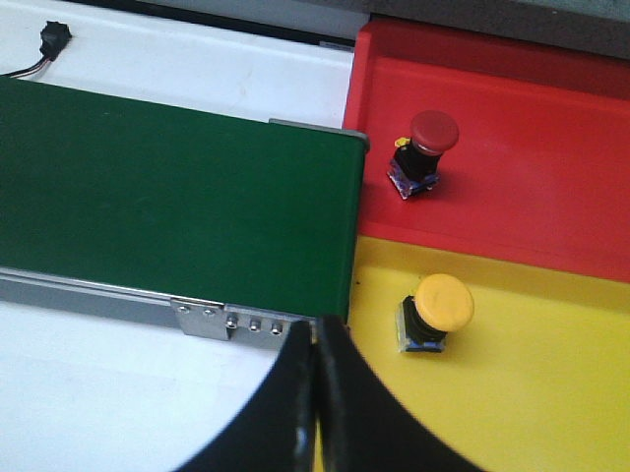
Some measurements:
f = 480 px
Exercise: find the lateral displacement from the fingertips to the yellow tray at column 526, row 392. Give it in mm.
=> right: 151
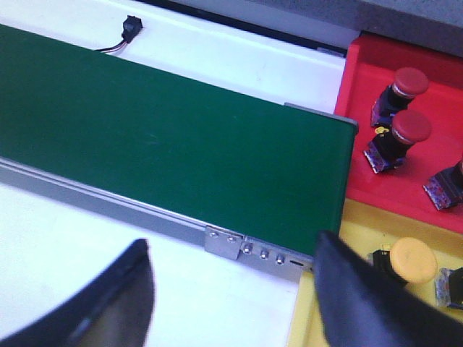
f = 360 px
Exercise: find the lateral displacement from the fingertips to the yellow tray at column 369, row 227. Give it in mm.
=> right: 143
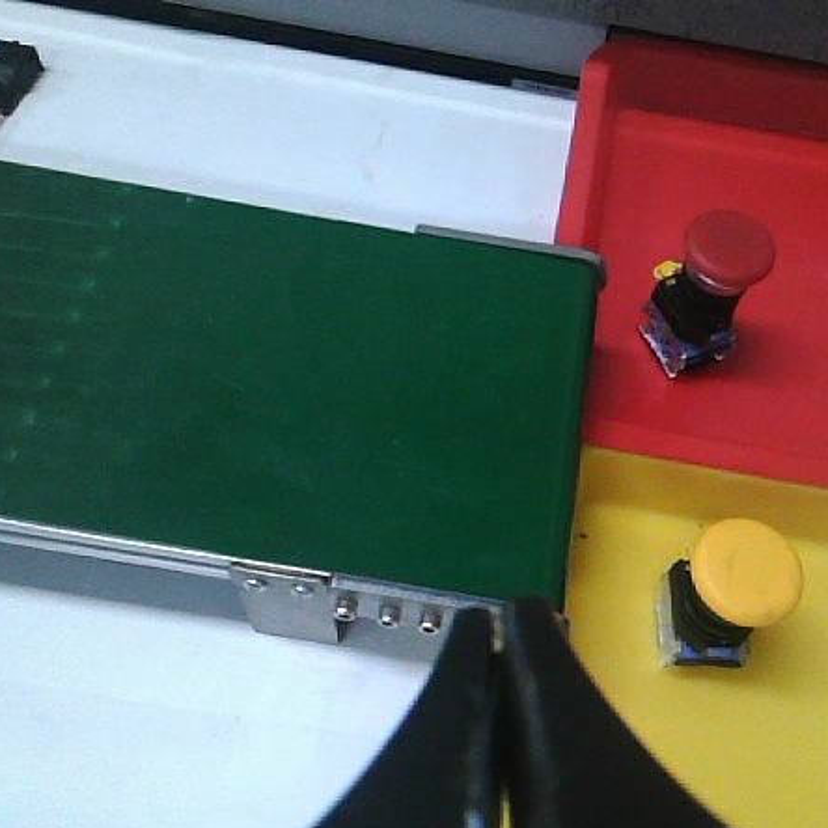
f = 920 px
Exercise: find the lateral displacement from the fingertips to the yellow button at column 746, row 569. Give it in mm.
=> right: 81
